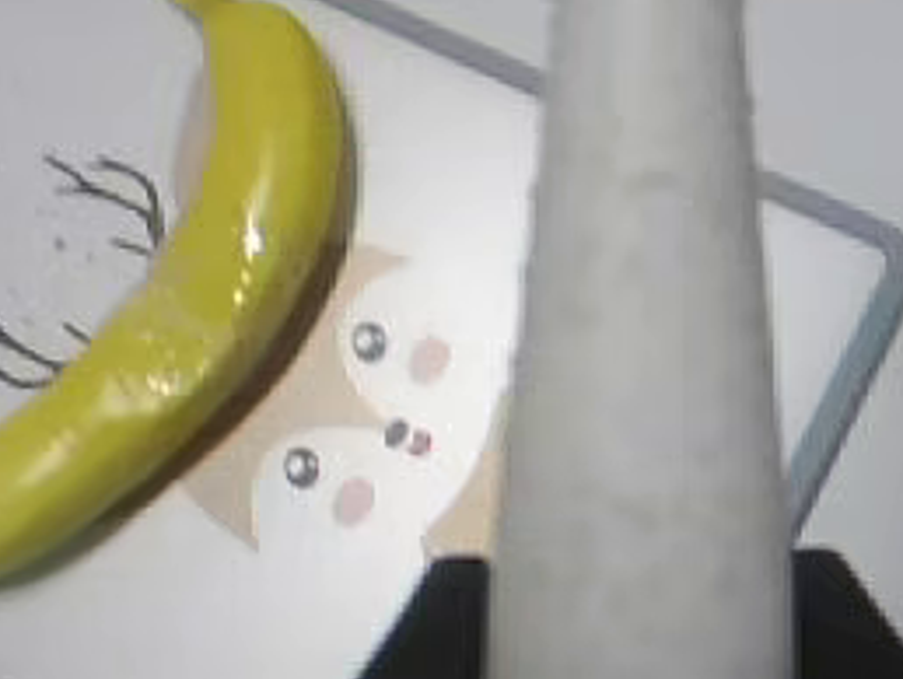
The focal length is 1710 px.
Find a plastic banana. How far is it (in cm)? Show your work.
Pixel: (197, 327)
Edges: (33, 564), (285, 10)
Span in the image = sqrt((285 - 33)^2 + (564 - 10)^2) = 609 px
True span: about 16.1 cm
Distance = focal length * true span / span in the image = 1710 * 16.1 / 609 = 45.2 cm
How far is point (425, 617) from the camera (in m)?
0.11
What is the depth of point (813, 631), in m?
0.11
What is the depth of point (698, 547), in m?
0.10
